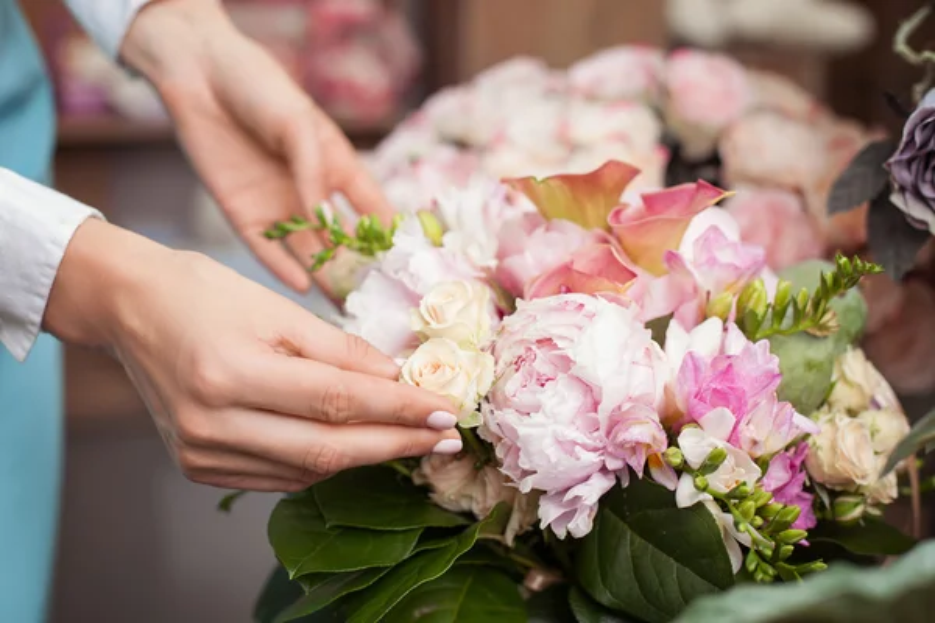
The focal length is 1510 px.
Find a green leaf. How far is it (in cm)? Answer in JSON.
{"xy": [379, 502], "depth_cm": 68.4}
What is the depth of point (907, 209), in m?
0.744
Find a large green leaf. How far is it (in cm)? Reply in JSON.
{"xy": [331, 542], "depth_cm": 66.3}
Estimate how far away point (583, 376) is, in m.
0.629
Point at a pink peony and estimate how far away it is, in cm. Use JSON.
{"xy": [574, 404], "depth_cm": 63.2}
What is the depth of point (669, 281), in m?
0.688
